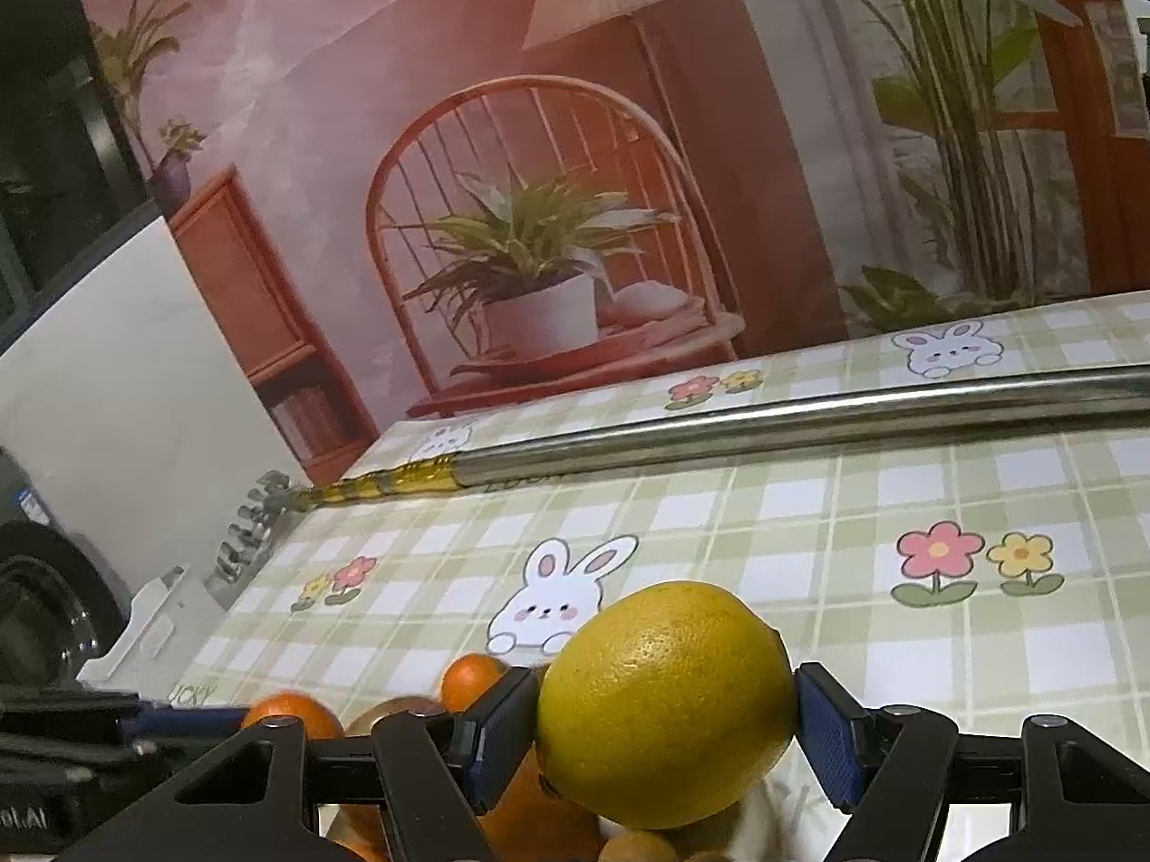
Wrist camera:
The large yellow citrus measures five centimetres across.
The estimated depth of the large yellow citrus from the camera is twelve centimetres.
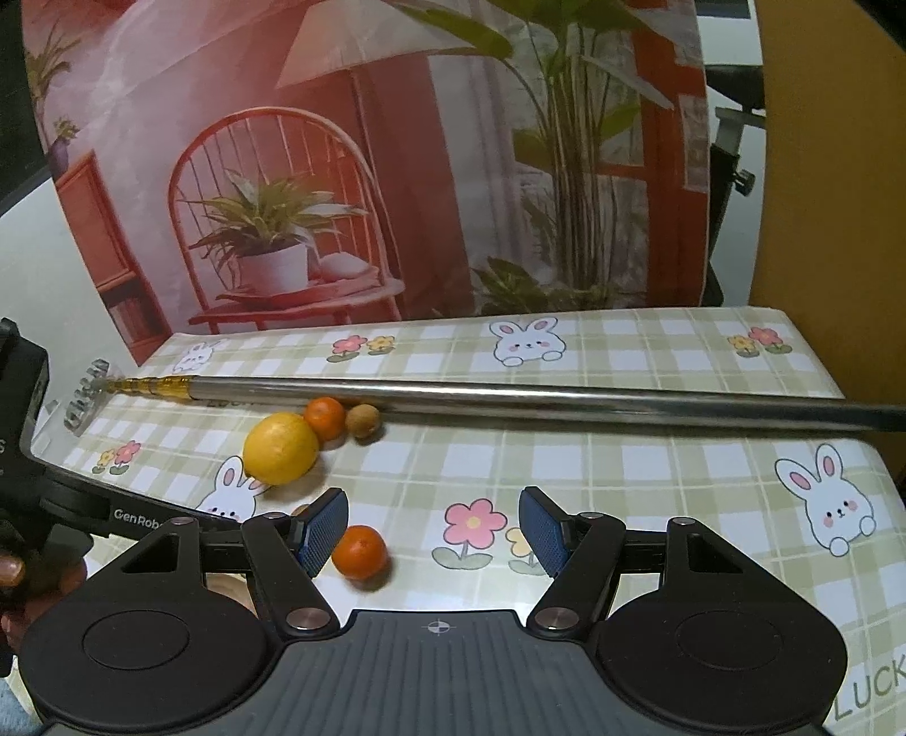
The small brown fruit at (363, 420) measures three centimetres across.
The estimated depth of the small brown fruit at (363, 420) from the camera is thirty-five centimetres.
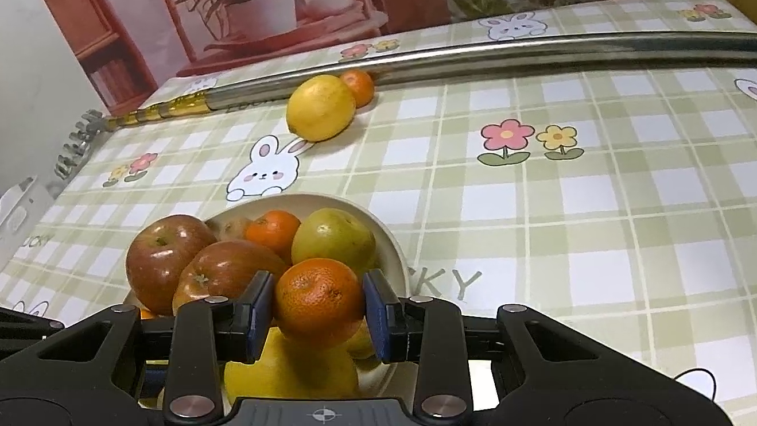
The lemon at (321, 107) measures six centimetres across.
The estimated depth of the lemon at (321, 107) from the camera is thirty-six centimetres.
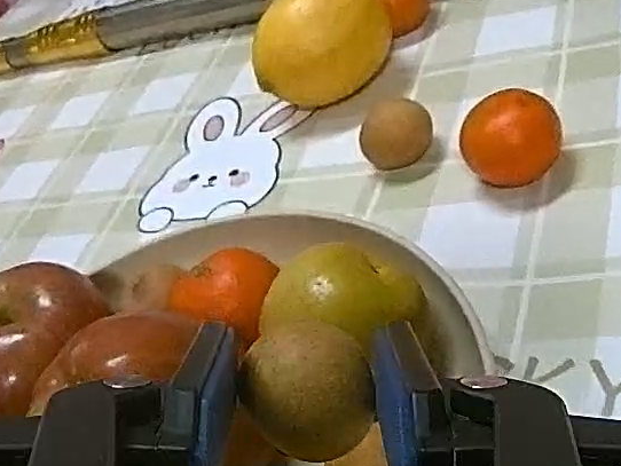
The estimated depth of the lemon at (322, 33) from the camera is thirty-six centimetres.
